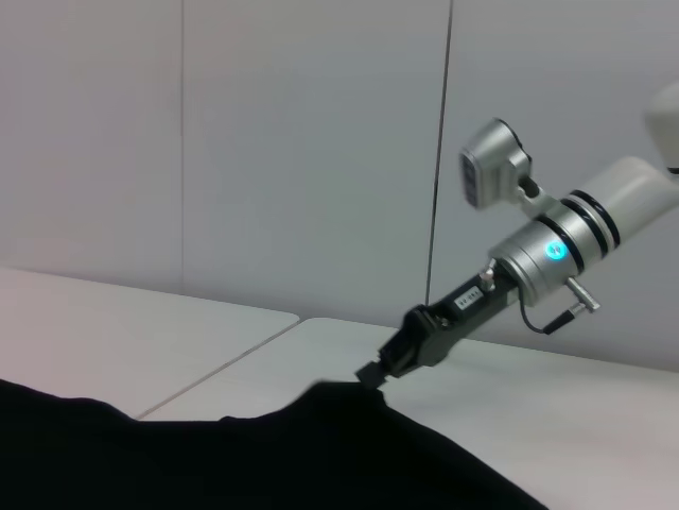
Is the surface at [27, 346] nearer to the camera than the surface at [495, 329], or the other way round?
The surface at [27, 346].
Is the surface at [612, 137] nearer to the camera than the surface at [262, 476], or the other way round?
The surface at [262, 476].
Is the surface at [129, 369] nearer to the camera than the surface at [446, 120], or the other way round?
The surface at [129, 369].
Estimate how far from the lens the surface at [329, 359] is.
72.4 cm.
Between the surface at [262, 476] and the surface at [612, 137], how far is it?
55.7 cm.
